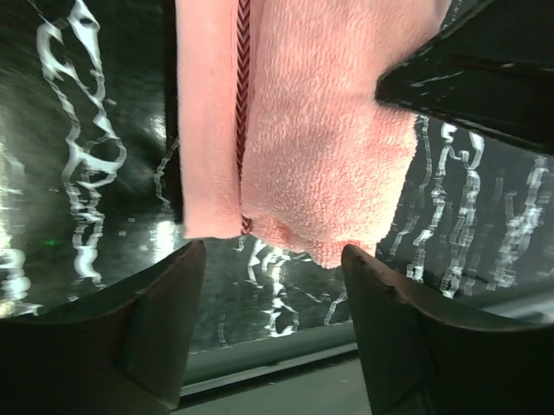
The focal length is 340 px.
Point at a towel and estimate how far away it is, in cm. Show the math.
Pixel: (295, 162)
Endpoints: (179, 134), (414, 134)
Size in pixels = 414 - 179 = 235 px
Physical size ≈ 12.1 cm
Depth = focal length * physical size / size in pixels = 340 * 12.1 / 235 = 17.5 cm
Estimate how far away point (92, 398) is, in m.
0.065
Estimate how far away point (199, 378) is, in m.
0.251
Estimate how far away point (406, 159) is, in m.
0.166
